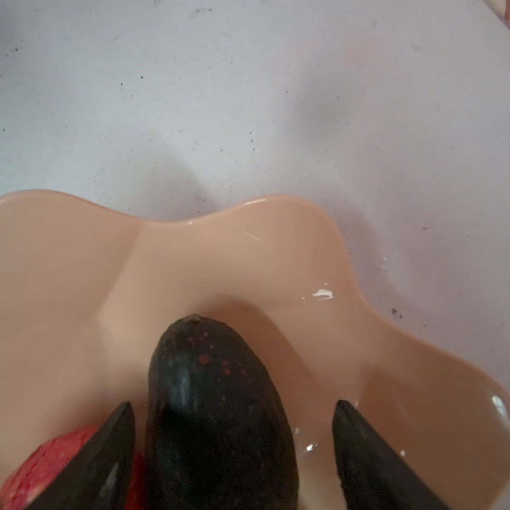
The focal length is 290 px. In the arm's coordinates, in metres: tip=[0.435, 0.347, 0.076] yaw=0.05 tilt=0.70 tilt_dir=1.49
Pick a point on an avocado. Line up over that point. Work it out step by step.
Avocado: pixel (216, 420)
Where the gripper would land: (232, 414)
Error right in the picture ≈ -0.006 m
Error up in the picture ≈ 0.000 m
Picture right, in the arm's axes = (cos(yaw), sin(yaw)) = (cos(0.05), sin(0.05)) = (0.999, 0.050)
Picture up, in the arm's axes = (-sin(yaw), cos(yaw)) = (-0.050, 0.999)
Move = error right × picture right + error up × picture up = -0.006 × (0.999, 0.050) + 0.000 × (-0.050, 0.999) = (-0.006, 0.000) m
Goal = tip + move = (0.435, 0.347) + (-0.006, 0.000) = (0.429, 0.347) m
Length of the move = √((-0.006)² + 0.000²) = 0.006 m
Lined up before moving (within 0.02 m)? 0.006 < 0.02, so yes
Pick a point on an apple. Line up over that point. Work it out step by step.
Apple: pixel (44, 468)
Where the gripper would land: (232, 414)
Error right in the picture ≈ -0.063 m
Error up in the picture ≈ -0.017 m
Picture right, in the arm's axes = (cos(yaw), sin(yaw)) = (cos(0.05), sin(0.05)) = (0.999, 0.050)
Picture up, in the arm's axes = (-sin(yaw), cos(yaw)) = (-0.050, 0.999)
Move = error right × picture right + error up × picture up = -0.063 × (0.999, 0.050) + (-0.017) × (-0.050, 0.999) = (-0.062, -0.020) m
Goal = tip + move = (0.435, 0.347) + (-0.062, -0.020) = (0.373, 0.327) m
Length of the move = √((-0.062)² + (-0.020)²) = 0.065 m
Lined up before moving (within 0.02 m)? 0.065 ≥ 0.02, so no
